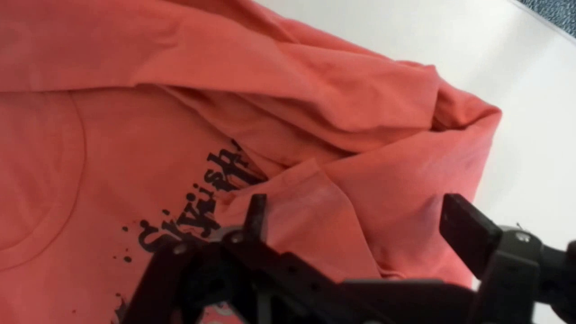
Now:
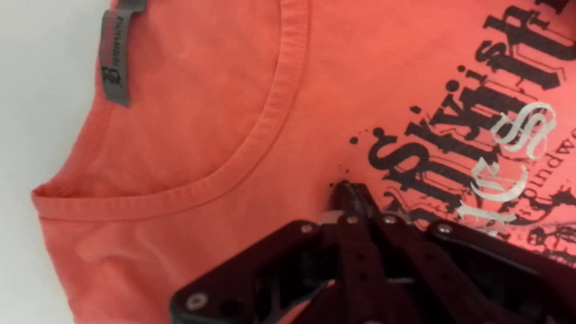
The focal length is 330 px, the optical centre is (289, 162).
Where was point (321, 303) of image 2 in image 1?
on the gripper
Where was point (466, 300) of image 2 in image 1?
on the gripper
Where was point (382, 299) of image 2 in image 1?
on the gripper
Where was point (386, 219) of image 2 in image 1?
on the gripper
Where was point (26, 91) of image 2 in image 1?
out of view
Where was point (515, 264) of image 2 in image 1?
on the gripper
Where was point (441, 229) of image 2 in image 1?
on the gripper
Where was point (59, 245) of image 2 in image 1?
out of view
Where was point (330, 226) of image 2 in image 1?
on the gripper
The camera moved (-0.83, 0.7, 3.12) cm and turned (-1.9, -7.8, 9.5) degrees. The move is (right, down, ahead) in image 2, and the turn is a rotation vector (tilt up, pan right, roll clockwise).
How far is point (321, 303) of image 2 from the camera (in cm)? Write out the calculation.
In image 1: it moves with the camera, so can't triangulate
Estimated depth ~ 8.9 cm
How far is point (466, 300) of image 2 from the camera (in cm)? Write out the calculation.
In image 1: it moves with the camera, so can't triangulate
Estimated depth ~ 7.8 cm
